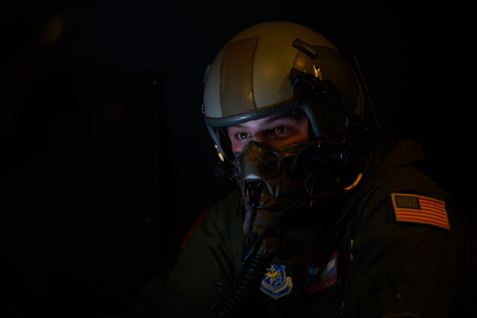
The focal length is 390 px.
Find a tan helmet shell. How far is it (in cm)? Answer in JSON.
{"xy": [269, 75], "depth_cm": 67.0}
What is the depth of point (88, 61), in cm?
86.7
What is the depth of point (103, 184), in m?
0.907
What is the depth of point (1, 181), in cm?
70.9
